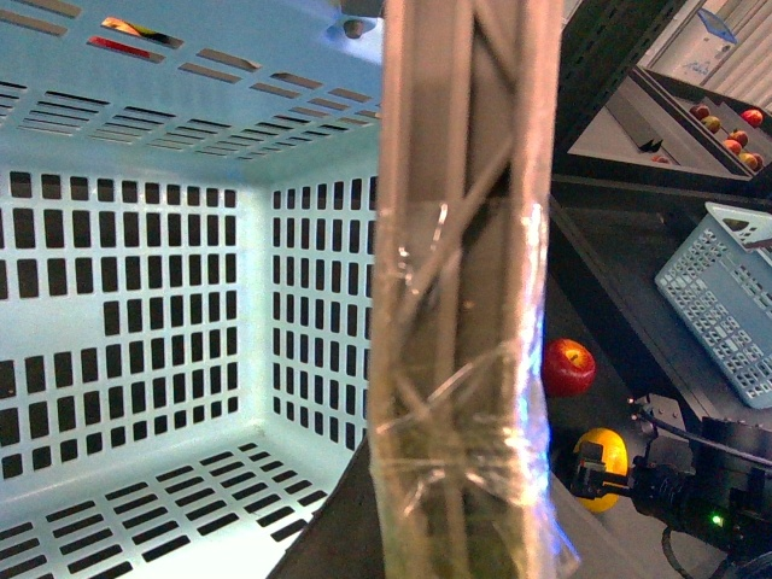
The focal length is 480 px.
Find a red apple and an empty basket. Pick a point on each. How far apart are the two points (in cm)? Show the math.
Red apple: at (568, 366), depth ≈ 68.6 cm
Empty basket: at (145, 302), depth ≈ 31.7 cm
Offset in the image plane ≈ 43.1 cm
Depth offset = 68.6 − 31.7 = 36.9 cm
Total distance = √(offset in the image plane² + depth offset²) = √(43.1² + 36.9²) = 56.7 cm
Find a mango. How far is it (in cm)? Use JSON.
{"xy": [610, 463], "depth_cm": 58.9}
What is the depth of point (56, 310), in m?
0.28
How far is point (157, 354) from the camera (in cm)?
32.9
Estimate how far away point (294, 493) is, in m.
0.31
